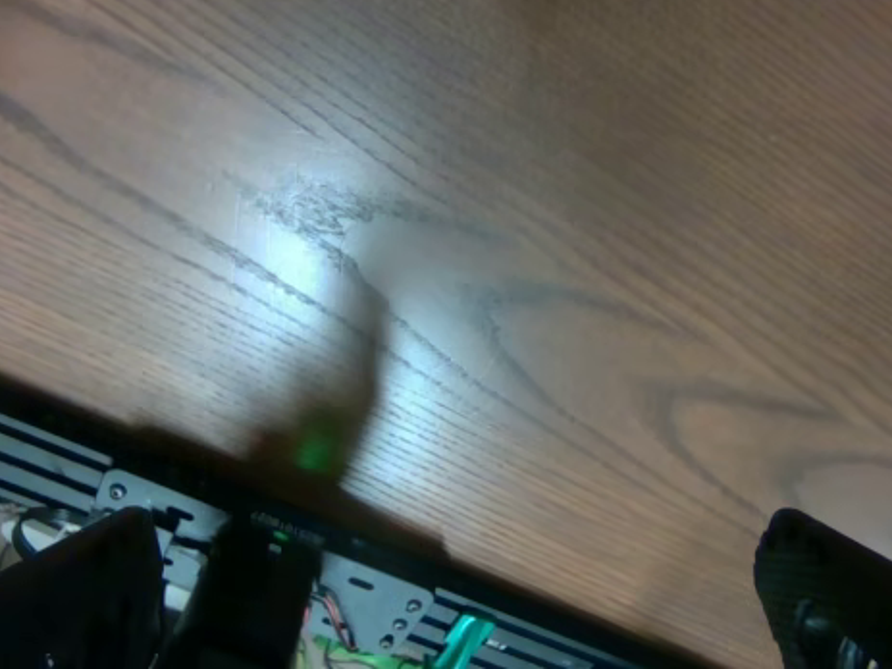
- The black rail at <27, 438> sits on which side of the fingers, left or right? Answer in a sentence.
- To reach the black rail at <27, 438>, the hand has to go left.
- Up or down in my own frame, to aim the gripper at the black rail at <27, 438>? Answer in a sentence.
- To aim directly at the black rail at <27, 438>, the end effector must shift, in its own frame, down.
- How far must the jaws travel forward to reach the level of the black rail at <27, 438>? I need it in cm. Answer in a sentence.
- Along where the gripper points, the separation between its tips and the black rail at <27, 438> is 20.2cm.
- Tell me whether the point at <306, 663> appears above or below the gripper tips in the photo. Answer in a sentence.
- The point at <306, 663> appears below the gripper tips in the photo.
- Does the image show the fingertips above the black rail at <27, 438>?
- No.
